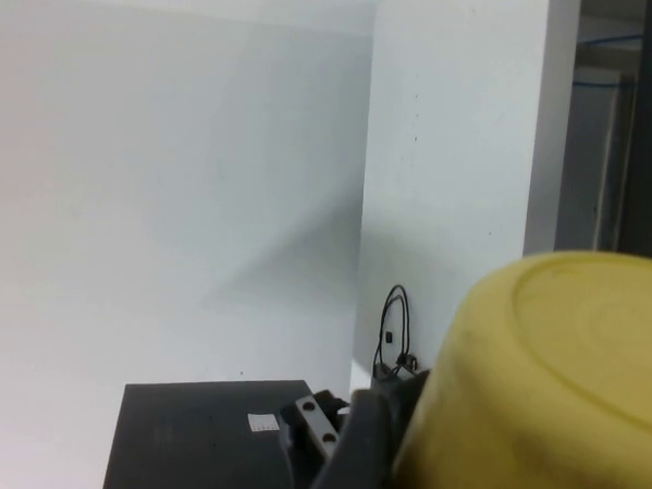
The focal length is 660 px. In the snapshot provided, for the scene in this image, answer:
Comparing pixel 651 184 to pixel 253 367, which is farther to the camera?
pixel 253 367

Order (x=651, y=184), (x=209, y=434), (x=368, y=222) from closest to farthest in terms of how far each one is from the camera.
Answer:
1. (x=651, y=184)
2. (x=209, y=434)
3. (x=368, y=222)

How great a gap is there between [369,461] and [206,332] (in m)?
1.042

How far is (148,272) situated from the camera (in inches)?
41.25

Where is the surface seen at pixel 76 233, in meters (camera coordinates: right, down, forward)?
(-0.379, -0.016, 1.004)

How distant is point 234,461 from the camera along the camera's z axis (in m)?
0.742

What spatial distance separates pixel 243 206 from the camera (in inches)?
42.45

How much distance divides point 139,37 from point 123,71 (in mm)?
55

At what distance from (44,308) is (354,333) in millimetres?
522

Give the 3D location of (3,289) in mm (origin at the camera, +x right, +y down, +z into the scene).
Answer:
(-482, 67, 989)

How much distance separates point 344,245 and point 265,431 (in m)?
0.432

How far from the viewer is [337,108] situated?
3.637 ft

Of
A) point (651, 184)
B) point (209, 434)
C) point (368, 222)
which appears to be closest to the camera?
point (651, 184)

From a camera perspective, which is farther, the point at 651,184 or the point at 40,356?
the point at 40,356

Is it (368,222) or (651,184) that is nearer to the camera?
(651,184)

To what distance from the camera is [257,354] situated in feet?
3.741

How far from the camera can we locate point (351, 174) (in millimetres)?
1139

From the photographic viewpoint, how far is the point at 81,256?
1.012 m

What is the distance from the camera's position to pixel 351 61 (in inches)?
43.48

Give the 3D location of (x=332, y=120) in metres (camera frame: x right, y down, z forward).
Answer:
(0.011, -0.209, 1.108)

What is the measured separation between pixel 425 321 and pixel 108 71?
1.929 ft

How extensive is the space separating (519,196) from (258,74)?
54.2 cm

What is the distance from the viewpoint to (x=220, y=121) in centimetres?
104.4
